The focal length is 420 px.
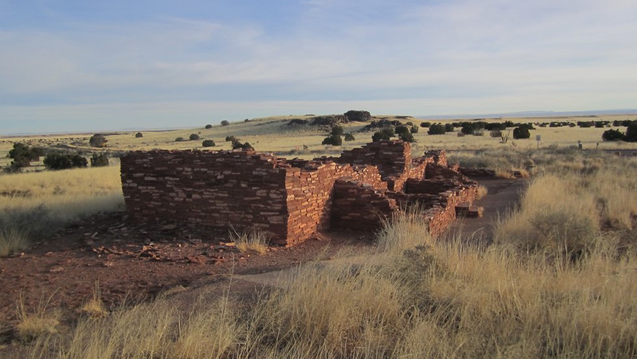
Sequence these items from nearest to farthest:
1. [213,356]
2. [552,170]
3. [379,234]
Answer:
[213,356], [379,234], [552,170]

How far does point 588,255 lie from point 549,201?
4.27m

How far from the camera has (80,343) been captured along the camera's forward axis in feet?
11.0

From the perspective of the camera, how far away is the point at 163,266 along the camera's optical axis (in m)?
6.71

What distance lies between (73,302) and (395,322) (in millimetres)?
4058

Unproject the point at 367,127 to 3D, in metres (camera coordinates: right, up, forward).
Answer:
(7.50, 8.04, 65.23)

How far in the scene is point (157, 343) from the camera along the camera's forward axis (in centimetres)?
319

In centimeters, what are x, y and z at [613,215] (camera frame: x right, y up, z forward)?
(655, -80, 934)

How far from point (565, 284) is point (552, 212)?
13.6ft

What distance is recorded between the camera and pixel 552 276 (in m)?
4.64

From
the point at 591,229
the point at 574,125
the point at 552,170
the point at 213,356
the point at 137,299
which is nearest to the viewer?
the point at 213,356

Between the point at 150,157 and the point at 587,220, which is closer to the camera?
the point at 587,220

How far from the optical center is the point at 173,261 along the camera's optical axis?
6960mm

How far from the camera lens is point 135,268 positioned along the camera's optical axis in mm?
6629

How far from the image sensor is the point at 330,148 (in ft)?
120

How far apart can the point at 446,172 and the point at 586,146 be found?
2183 cm

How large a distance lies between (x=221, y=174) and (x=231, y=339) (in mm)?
5409

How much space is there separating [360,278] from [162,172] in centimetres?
612

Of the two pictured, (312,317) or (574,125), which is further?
(574,125)

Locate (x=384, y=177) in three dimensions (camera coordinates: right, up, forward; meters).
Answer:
(2.04, 0.05, 13.21)

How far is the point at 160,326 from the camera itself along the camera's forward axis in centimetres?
354

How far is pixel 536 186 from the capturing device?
1203 cm
